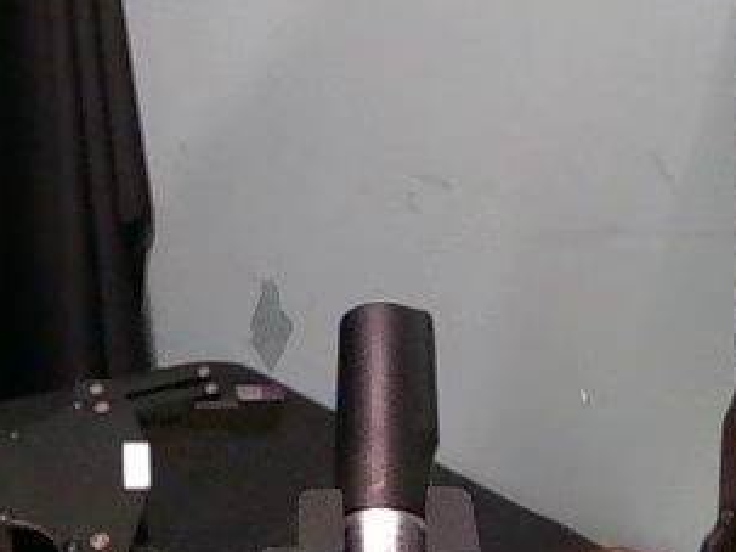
Say which is nearer to the lens: the point at (144, 134) or the point at (450, 344). Answer: The point at (450, 344).
Could you estimate how far the point at (86, 310) is from the camera (mm)? No need to be exact. Answer: 884 millimeters.
In this picture, how far from the camera is the point at (613, 341) (mm)? No need to be exact. Answer: 503 millimeters.
Measure how far the point at (336, 307) and the point at (144, 134) are from each other. I need it in mm. No need to be exact. Answer: 331 millimeters.
Please determine how far apart the point at (450, 344) and the point at (613, 341) are. I need it in mm. No need to be exact. Answer: 130 millimeters.
Please report the distance between the lens and the point at (462, 42). I need it in mm. No need to be exact. Answer: 557 millimeters.
distance from camera to the point at (336, 307) (mm)? No need to be exact. Answer: 708 millimeters.
From where this photo was taken, how far away is the point at (421, 290) (mm)? No need to be exact. Answer: 626 millimeters.
